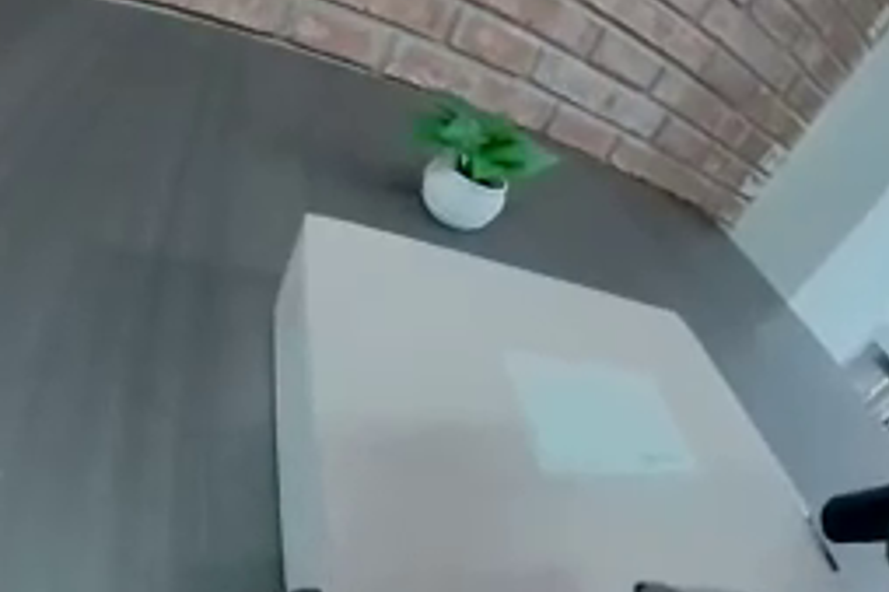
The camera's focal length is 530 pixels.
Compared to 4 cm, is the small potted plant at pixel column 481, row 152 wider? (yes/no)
yes
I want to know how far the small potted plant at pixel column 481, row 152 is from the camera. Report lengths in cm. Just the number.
34.9
